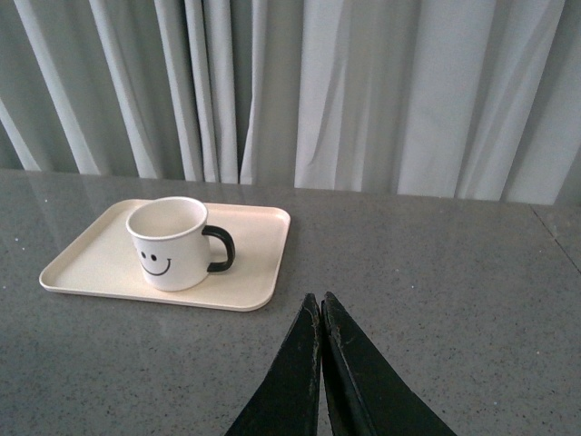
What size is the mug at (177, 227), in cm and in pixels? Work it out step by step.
Actual size ≈ 11.9 cm
Edge pixels: (167, 197), (197, 283)
Size in the image = √((197 − 167)² + (283 − 197)²) = 91 px
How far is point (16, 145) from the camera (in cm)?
73.9
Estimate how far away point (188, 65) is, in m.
0.608
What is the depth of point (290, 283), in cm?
46.4
